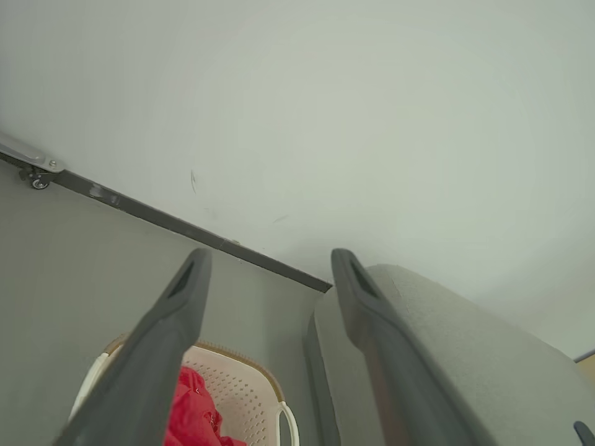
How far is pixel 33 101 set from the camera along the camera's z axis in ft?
2.050

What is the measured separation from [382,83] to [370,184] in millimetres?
269

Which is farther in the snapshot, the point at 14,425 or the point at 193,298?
the point at 14,425

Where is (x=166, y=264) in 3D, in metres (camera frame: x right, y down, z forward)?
(-0.341, 0.111, 0.773)

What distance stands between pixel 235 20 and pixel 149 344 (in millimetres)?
690

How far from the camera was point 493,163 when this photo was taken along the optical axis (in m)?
0.863

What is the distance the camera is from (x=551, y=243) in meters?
1.084

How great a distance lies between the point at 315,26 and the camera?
0.620 m

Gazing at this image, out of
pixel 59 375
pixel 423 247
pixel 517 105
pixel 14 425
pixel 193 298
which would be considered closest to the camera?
pixel 193 298

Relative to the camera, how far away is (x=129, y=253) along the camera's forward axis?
72.8 centimetres

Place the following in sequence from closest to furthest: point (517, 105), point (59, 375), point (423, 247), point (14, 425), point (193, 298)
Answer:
1. point (193, 298)
2. point (14, 425)
3. point (59, 375)
4. point (517, 105)
5. point (423, 247)

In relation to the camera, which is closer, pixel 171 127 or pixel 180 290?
pixel 180 290

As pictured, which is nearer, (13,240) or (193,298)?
(193,298)

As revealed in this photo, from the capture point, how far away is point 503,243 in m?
1.063

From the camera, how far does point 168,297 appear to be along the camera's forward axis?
0.286 ft

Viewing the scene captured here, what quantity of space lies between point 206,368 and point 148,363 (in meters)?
0.510

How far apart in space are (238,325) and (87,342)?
13.40 inches

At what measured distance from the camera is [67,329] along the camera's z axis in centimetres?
52.5

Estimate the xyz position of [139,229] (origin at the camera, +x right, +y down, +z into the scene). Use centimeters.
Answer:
(-42.9, 2.0, 80.2)

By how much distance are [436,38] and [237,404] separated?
83.7 centimetres

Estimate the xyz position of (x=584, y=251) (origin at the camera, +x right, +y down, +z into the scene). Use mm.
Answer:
(1039, 102, 1131)

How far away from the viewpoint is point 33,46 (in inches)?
22.19

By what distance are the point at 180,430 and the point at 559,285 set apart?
4.812 ft
